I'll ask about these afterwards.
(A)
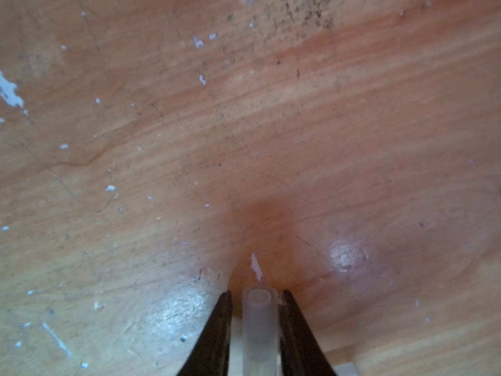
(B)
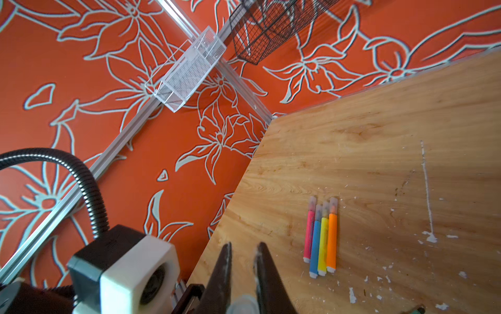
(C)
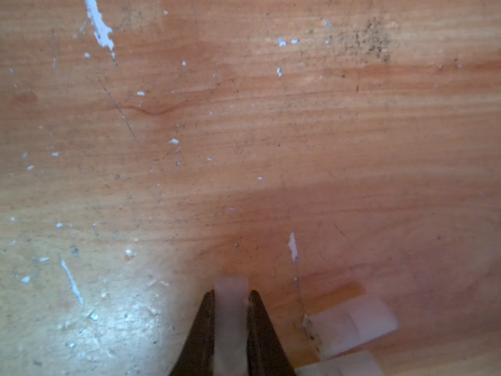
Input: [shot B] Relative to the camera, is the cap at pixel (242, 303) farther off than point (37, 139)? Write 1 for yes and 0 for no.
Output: 0
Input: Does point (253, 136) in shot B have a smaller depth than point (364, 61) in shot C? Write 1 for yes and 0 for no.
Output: 0
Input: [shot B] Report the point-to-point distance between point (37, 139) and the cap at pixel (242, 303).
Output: 675mm
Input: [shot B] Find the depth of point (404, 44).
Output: 418mm
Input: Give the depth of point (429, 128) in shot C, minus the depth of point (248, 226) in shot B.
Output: -423mm
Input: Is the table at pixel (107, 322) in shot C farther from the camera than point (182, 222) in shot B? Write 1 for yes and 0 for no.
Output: 0
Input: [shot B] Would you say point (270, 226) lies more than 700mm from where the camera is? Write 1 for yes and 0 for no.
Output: 0
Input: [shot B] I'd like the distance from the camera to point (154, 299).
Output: 98mm
